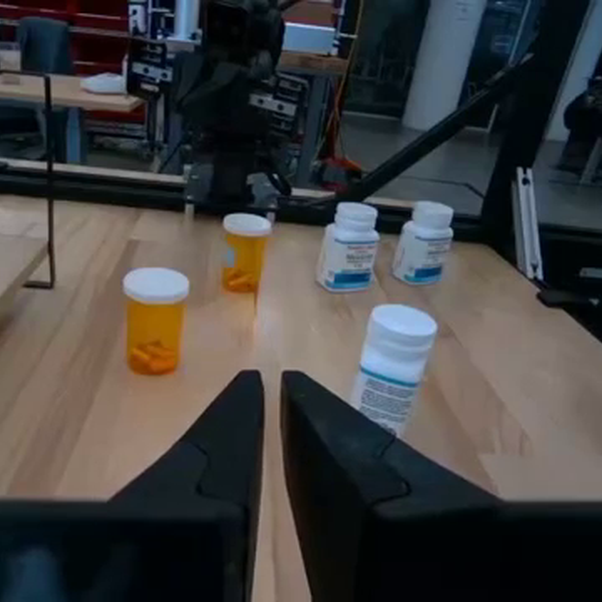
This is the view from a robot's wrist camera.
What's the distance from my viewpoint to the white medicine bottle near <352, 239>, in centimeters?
52.7
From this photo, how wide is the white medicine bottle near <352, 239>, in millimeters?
51
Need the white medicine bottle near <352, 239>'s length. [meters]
0.088
